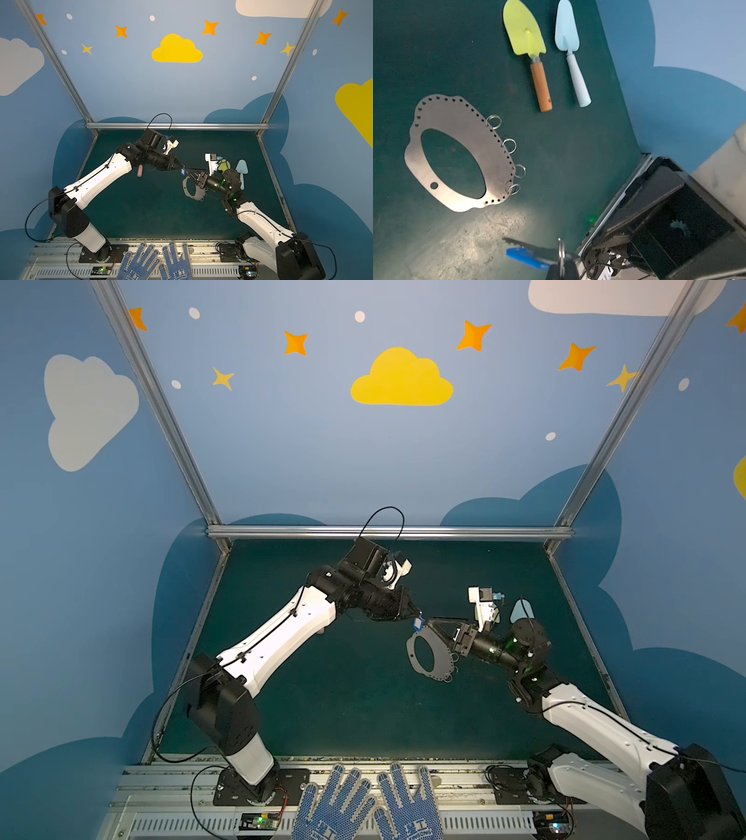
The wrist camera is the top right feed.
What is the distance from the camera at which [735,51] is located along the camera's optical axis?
0.457 meters

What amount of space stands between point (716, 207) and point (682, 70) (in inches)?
18.89

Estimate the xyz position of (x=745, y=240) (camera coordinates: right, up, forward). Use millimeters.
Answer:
(113, -57, 124)

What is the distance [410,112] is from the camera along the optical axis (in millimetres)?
264

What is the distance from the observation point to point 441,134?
28.5 centimetres

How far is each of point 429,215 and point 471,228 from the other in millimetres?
57

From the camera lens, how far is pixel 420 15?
0.284m

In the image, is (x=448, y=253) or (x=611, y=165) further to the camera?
(x=611, y=165)

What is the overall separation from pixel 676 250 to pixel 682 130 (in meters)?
0.512

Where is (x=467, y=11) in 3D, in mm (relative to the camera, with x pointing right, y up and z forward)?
(-138, 178, 326)

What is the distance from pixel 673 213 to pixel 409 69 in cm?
32.6

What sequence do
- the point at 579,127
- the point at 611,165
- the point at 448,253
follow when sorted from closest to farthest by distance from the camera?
1. the point at 448,253
2. the point at 579,127
3. the point at 611,165

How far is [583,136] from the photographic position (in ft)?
1.572

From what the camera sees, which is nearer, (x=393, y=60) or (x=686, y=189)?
(x=686, y=189)

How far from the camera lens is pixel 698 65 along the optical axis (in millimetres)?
507

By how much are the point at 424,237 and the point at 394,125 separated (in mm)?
133

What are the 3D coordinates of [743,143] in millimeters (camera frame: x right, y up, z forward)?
(107, -2, 122)

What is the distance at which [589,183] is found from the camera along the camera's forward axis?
480mm

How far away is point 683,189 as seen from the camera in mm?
157

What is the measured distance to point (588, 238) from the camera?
1.505ft

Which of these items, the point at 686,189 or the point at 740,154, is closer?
the point at 740,154

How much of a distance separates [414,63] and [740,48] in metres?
0.599

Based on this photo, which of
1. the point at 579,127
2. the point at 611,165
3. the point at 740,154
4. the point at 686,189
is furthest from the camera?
the point at 611,165
